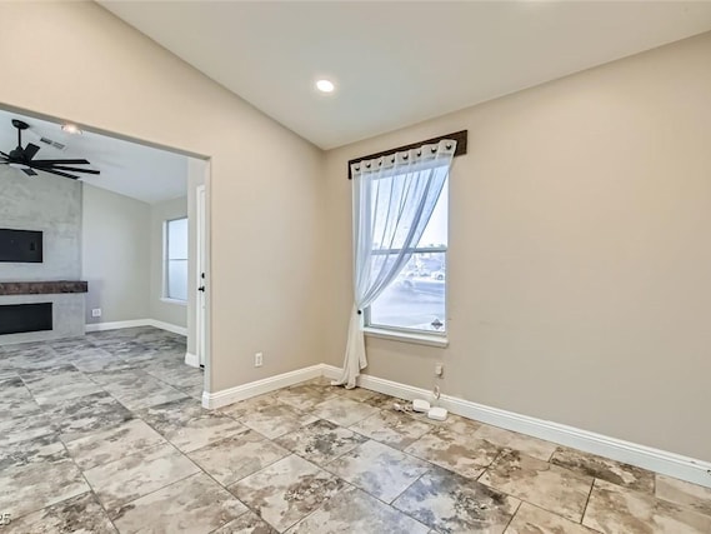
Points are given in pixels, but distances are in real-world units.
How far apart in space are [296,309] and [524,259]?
2.24 m

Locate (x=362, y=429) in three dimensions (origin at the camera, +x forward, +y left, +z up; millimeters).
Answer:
(2827, -52, -1246)

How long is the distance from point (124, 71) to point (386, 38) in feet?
6.13

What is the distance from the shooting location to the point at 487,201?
296 centimetres

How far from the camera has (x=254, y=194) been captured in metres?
3.46

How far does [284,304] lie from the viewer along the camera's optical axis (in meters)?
3.77

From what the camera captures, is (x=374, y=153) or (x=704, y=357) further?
(x=374, y=153)

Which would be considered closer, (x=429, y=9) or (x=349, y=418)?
(x=429, y=9)

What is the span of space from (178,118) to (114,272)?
5424 millimetres

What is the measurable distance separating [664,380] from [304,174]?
3382mm

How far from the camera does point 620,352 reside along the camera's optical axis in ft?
7.98

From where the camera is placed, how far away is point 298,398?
3460 mm

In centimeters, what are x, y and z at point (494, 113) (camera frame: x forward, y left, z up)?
(292, -108, 120)

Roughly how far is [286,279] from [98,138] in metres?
3.25

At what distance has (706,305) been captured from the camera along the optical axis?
2190 millimetres

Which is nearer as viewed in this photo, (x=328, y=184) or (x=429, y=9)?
(x=429, y=9)

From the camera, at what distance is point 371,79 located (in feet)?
9.30

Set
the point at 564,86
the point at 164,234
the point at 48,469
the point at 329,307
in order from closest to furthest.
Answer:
1. the point at 48,469
2. the point at 564,86
3. the point at 329,307
4. the point at 164,234

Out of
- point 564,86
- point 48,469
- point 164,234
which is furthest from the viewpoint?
point 164,234

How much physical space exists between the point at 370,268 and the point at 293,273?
2.74 ft

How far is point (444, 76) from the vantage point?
2.73 m

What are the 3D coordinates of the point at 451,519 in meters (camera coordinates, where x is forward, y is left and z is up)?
(1.84, -0.47, -1.25)

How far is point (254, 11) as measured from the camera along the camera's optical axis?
92.2 inches
